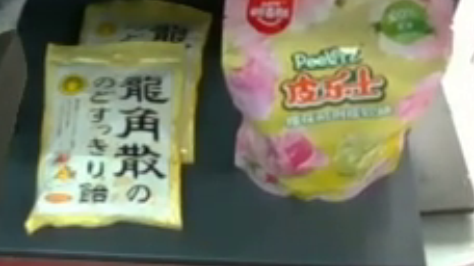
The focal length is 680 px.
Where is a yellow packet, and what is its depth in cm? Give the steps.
Location: (113, 131)
Endpoints: (43, 126), (184, 130)
Apparent span = √((184 - 43)² + (130 - 126)²) = 141 px
Physical span ≈ 12.9 cm
Distance from the camera = focal length · physical span / apparent span = 680 · 12.9 / 141 = 62.2 cm
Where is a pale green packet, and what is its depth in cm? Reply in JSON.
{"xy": [333, 90], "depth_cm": 52.9}
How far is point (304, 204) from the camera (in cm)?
61.8
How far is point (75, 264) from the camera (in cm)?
57.5
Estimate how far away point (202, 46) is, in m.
0.69
